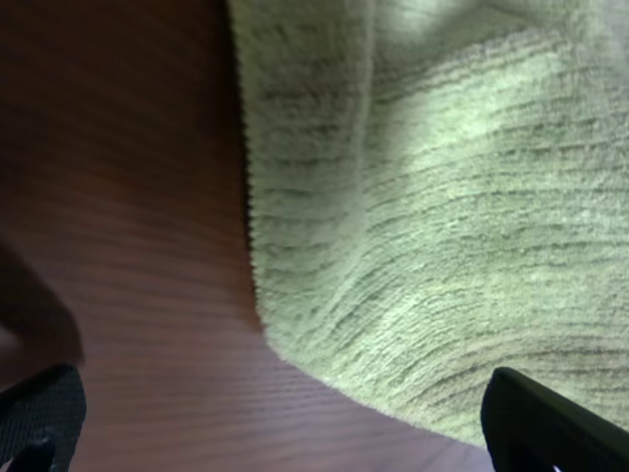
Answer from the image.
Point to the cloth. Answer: x=472, y=197
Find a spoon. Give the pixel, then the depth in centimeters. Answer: spoon not found
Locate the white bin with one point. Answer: not in frame
